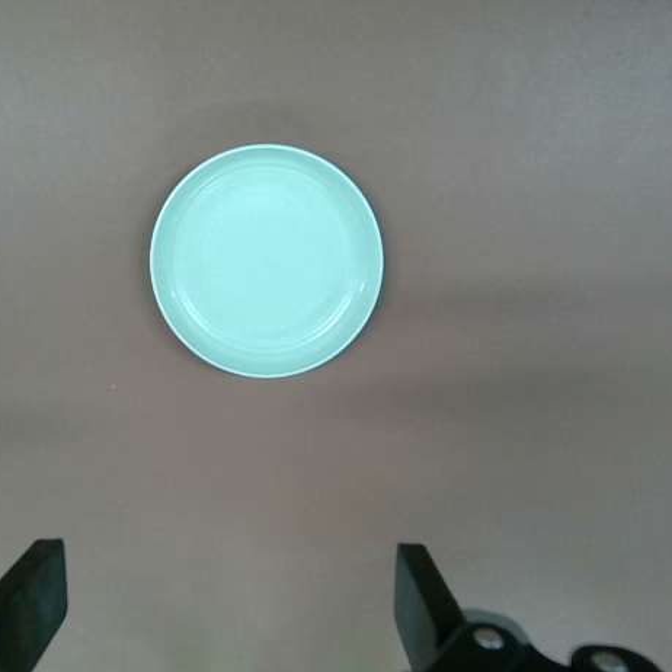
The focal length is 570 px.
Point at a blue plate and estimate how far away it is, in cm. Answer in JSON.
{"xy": [266, 246], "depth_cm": 49.4}
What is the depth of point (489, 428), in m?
0.55
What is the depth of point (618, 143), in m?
0.48
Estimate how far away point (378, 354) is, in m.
0.53
